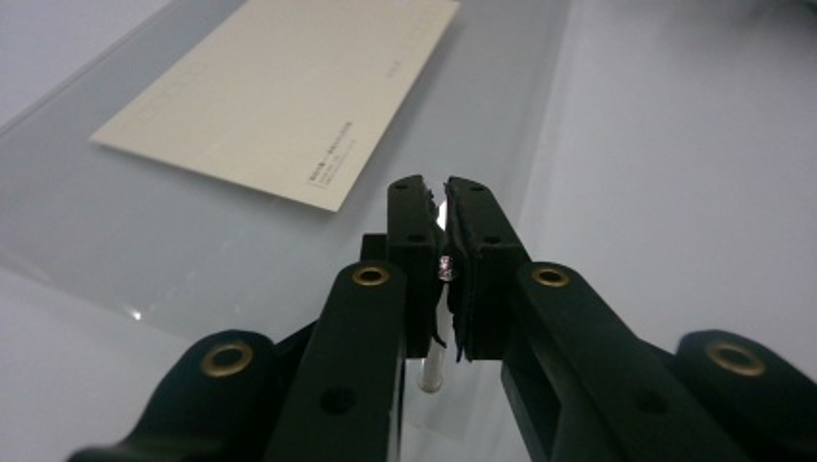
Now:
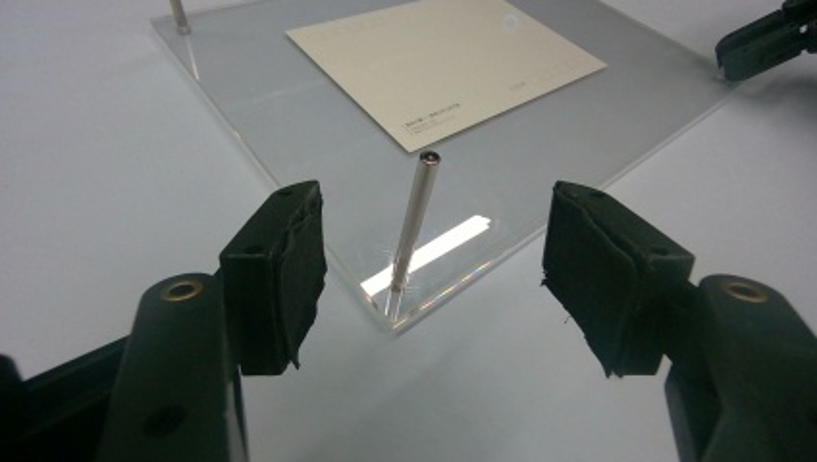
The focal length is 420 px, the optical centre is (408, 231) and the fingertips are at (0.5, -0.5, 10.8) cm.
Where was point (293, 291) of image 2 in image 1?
out of view
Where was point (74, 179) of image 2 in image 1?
out of view
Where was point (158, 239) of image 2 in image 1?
out of view
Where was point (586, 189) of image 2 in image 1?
[95, 454]
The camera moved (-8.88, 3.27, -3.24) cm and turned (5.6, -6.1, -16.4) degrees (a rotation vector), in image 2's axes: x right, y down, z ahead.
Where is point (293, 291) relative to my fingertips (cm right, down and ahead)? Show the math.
In image 1: out of view, so can't triangulate
Estimated depth ≈ 8.3 cm
Right of the camera = (x - centre x) · depth / focal length = (293 - 408) · 8.3 / 420 = -2.3 cm
Down from the camera = (y - centre y) · depth / focal length = (291 - 231) · 8.3 / 420 = 1.2 cm
Offset = (right, down, depth) - fingertips = (-2.3, 1.2, 8.3) - (0.5, -0.5, 10.8) = (-2.8, 1.7, -2.5) cm
Between the fingers? maybe
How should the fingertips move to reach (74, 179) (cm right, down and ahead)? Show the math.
In image 1: out of view, so can't triangulate
Estimated depth ≈ 18.2 cm
Right of the camera ≈ -14.7 cm
Down from the camera ≈ -2.3 cm
Offset = (right, down, depth) - fingertips = (-14.7, -2.3, 18.2) - (0.5, -0.5, 10.8) = (-15.2, -1.8, 7.4) cm
Between the fingers? no
